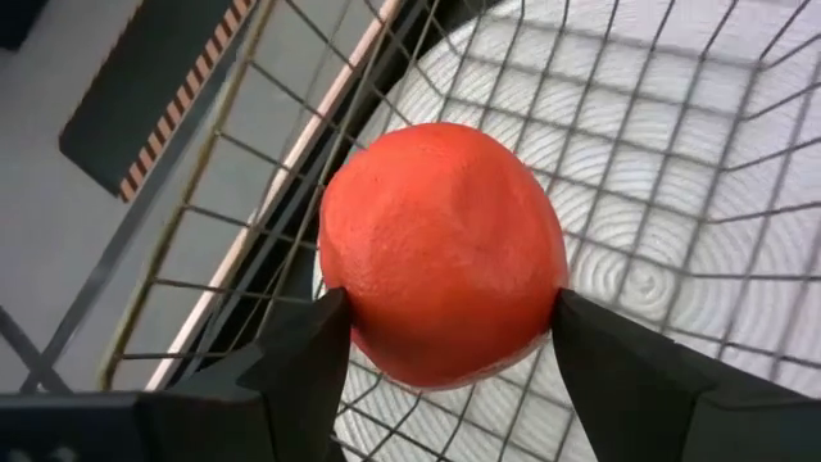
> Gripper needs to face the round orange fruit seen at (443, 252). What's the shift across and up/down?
left: 0.4 centimeters, up: 2.1 centimeters
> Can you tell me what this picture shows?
A dark two-fingered gripper holds a shiny, rounded red object above a wire mesh basket, with a pale surface underneath.
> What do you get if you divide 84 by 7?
Dividing 84 by 7 gives 12.
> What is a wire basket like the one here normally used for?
Holding or carrying items
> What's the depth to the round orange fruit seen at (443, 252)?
9.1 centimeters
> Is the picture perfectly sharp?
No, it looks a bit soft and blurry in places.
